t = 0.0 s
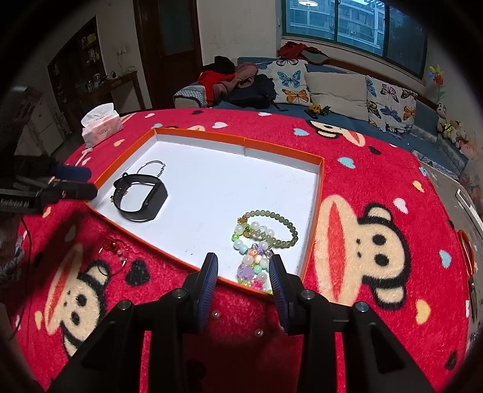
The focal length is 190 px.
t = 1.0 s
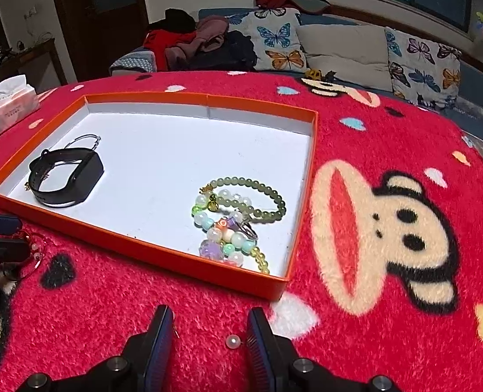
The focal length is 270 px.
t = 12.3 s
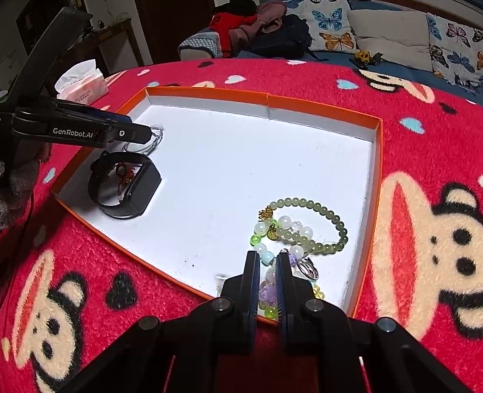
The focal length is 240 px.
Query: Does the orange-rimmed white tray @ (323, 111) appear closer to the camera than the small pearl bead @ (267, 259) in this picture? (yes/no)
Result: no
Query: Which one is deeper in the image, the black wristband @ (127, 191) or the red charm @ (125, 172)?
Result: red charm
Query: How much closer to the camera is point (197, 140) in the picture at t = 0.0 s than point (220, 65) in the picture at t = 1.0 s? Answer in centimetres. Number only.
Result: 99
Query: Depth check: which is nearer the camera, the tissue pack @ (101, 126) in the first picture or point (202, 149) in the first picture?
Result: point (202, 149) in the first picture
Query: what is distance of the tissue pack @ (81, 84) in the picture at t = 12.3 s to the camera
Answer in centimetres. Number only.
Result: 37
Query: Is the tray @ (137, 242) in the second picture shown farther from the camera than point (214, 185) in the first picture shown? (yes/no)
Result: no
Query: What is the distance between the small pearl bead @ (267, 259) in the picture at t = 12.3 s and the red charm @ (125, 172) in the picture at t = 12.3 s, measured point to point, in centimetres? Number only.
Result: 17
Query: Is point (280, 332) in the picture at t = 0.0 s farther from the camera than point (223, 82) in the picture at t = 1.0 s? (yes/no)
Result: no
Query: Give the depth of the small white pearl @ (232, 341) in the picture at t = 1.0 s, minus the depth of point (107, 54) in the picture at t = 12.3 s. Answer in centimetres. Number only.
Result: -204
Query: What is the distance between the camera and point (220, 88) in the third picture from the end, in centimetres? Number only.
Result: 117
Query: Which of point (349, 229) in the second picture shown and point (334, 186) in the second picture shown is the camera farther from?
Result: point (334, 186) in the second picture shown
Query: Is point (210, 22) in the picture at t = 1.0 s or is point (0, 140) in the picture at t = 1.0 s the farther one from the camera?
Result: point (210, 22) in the picture at t = 1.0 s
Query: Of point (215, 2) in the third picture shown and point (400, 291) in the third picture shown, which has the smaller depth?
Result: point (400, 291) in the third picture shown
